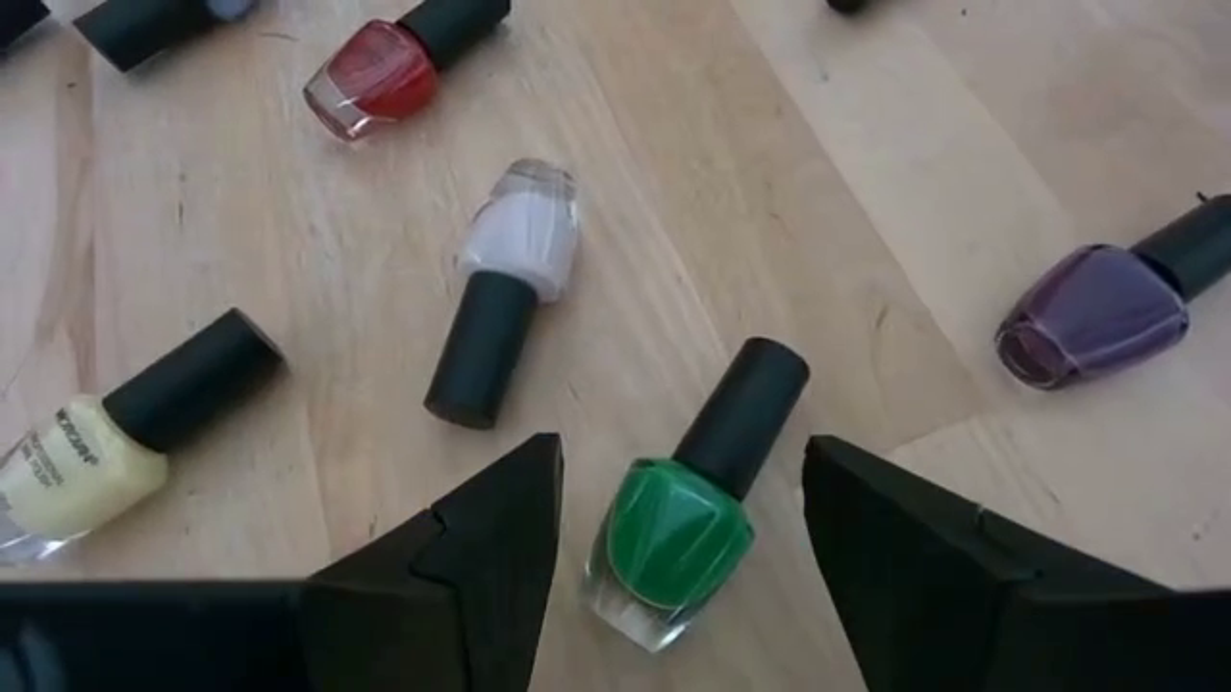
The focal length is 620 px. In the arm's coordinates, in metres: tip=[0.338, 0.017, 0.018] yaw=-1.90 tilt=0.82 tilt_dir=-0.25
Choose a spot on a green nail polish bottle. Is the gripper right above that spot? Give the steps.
Green nail polish bottle: pixel (685, 504)
Where the gripper would land: (678, 462)
Error right in the image ~ 0.002 m
Error up in the image ~ -0.008 m
Image right, in the arm's axes = (cos(yaw), sin(yaw)) = (cos(-1.90), sin(-1.90)) = (-0.323, -0.946)
Image up, in the arm's axes = (-sin(yaw), cos(yaw)) = (0.946, -0.323)
Move = error right * image right + error up * image up = 0.002 * (-0.323, -0.946) + (-0.008) * (0.946, -0.323) = (-0.008, 0.001) m
Goal = tip + move = (0.338, 0.017) + (-0.008, 0.001) = (0.330, 0.018) m
Length of the move = sqrt((-0.008)**2 + 0.001**2) = 0.008 m
Lined up (within 0.02 m)? 0.008 < 0.02, so yes
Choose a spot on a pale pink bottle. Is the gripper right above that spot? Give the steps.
Pale pink bottle: pixel (504, 285)
Where the gripper would land: (678, 462)
Error right in the image ~ -0.035 m
Error up in the image ~ 0.040 m
Image right, in the arm's axes = (cos(yaw), sin(yaw)) = (cos(-1.90), sin(-1.90)) = (-0.323, -0.946)
Image up, in the arm's axes = (-sin(yaw), cos(yaw)) = (0.946, -0.323)
Move = error right * image right + error up * image up = -0.035 * (-0.323, -0.946) + 0.040 * (0.946, -0.323) = (0.049, 0.020) m
Goal = tip + move = (0.338, 0.017) + (0.049, 0.020) = (0.387, 0.037) m
Length of the move = sqrt(0.049**2 + 0.020**2) = 0.053 m
Lined up (within 0.02 m)? 0.053 >= 0.02, so no
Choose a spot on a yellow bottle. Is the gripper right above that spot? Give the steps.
Yellow bottle: pixel (125, 433)
Where the gripper would land: (678, 462)
Error right in the image ~ -0.112 m
Error up in the image ~ 0.008 m
Image right, in the arm's axes = (cos(yaw), sin(yaw)) = (cos(-1.90), sin(-1.90)) = (-0.323, -0.946)
Image up, in the arm's axes = (-sin(yaw), cos(yaw)) = (0.946, -0.323)
Move = error right * image right + error up * image up = -0.112 * (-0.323, -0.946) + 0.008 * (0.946, -0.323) = (0.044, 0.103) m
Goal = tip + move = (0.338, 0.017) + (0.044, 0.103) = (0.382, 0.120) m
Length of the move = sqrt(0.044**2 + 0.103**2) = 0.112 m
Lined up (within 0.02 m)? 0.112 >= 0.02, so no
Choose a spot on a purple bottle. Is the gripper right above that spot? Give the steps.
Purple bottle: pixel (1114, 304)
Where the gripper would land: (678, 462)
Error right in the image ~ 0.090 m
Error up in the image ~ 0.032 m
Image right, in the arm's axes = (cos(yaw), sin(yaw)) = (cos(-1.90), sin(-1.90)) = (-0.323, -0.946)
Image up, in the arm's axes = (-sin(yaw), cos(yaw)) = (0.946, -0.323)
Move = error right * image right + error up * image up = 0.090 * (-0.323, -0.946) + 0.032 * (0.946, -0.323) = (0.001, -0.095) m
Goal = tip + move = (0.338, 0.017) + (0.001, -0.095) = (0.339, -0.078) m
Length of the move = sqrt(0.001**2 + (-0.095)**2) = 0.095 m
Lined up (within 0.02 m)? 0.095 >= 0.02, so no
